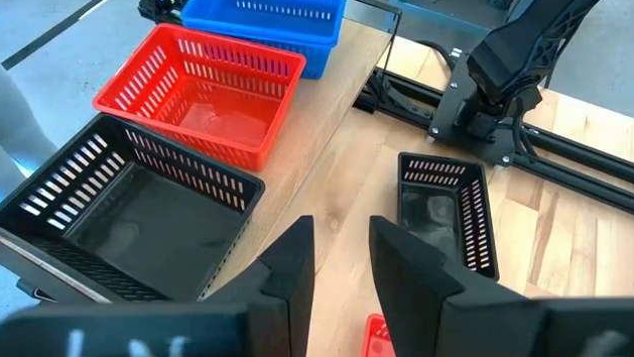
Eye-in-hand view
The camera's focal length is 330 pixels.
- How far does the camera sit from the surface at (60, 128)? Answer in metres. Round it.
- I'd estimate 1.27 metres.
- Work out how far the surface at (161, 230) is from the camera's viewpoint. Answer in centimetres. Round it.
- Looks like 27 centimetres.
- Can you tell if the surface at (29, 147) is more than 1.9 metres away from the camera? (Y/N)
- N.
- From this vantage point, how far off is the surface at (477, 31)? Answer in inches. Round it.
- About 68 inches.
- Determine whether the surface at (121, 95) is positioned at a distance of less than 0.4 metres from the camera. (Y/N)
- Y.
